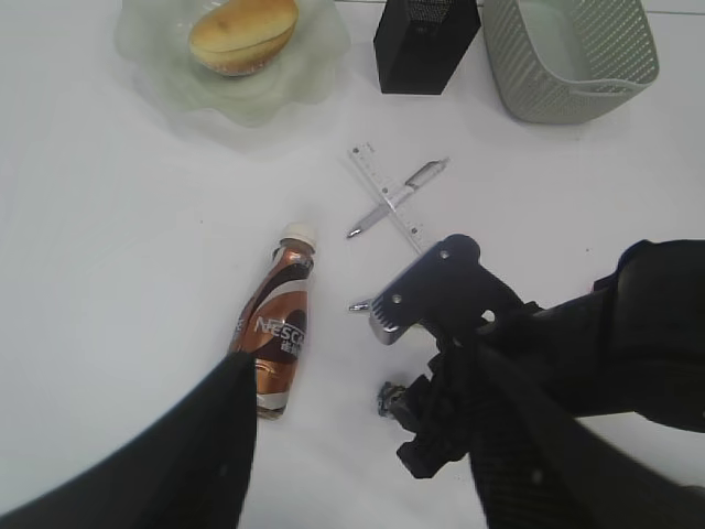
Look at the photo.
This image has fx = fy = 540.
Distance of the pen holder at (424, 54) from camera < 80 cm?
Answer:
yes
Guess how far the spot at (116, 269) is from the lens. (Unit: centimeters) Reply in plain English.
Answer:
In camera coordinates, the spot at (116, 269) has a depth of 47 cm.
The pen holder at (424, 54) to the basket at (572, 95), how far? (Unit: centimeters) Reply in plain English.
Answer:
The Euclidean distance from the pen holder at (424, 54) to the basket at (572, 95) measures 16 cm.
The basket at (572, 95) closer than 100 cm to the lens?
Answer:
yes
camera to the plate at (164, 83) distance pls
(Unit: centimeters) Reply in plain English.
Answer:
The plate at (164, 83) is at a depth of 54 cm.
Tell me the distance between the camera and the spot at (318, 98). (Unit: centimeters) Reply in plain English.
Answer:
The spot at (318, 98) sits 53 cm from the camera.
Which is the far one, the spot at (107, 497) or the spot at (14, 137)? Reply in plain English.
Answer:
Seen from the camera, of the spot at (107, 497) and the spot at (14, 137) the further one is the spot at (14, 137).
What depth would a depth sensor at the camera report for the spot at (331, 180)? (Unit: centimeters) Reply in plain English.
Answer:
The distance between the lens and the spot at (331, 180) is 55 cm.
